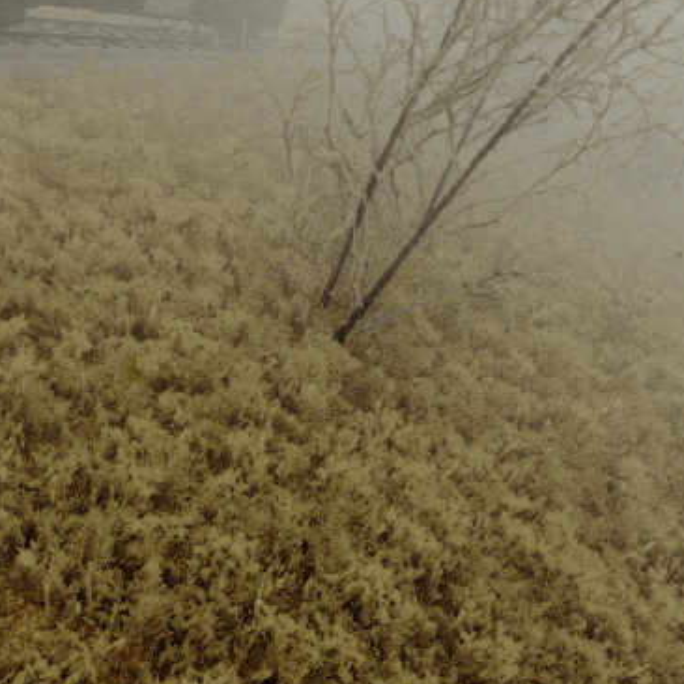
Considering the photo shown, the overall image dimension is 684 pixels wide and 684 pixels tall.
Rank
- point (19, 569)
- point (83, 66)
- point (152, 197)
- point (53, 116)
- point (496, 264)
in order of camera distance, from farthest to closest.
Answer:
point (83, 66) > point (53, 116) > point (152, 197) > point (496, 264) > point (19, 569)

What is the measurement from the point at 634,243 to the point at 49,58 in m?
19.2

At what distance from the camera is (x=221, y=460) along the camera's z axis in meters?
6.63

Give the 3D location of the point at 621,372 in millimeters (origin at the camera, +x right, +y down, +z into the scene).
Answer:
(4889, 482, 11566)

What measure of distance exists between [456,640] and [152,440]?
345 centimetres

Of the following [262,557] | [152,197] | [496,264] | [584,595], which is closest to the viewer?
[262,557]

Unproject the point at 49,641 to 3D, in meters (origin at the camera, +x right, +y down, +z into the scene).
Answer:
(-2.23, 2.26, 4.49)

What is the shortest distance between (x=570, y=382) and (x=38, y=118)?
12.3 m

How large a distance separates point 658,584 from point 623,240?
51.0 ft

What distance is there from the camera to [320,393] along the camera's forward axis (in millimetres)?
7515

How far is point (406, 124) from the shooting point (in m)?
7.46

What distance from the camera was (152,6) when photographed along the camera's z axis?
19.3 m

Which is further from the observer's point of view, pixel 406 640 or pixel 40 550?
pixel 406 640

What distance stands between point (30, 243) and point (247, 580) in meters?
5.13

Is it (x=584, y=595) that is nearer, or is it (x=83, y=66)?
(x=584, y=595)

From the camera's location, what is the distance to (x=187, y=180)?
39.5 ft

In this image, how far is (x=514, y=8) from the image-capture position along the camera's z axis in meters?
10.3

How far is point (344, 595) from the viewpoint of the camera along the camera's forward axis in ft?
18.7

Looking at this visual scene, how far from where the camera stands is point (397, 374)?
888 centimetres

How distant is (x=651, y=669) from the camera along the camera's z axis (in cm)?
673

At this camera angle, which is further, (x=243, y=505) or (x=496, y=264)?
(x=496, y=264)
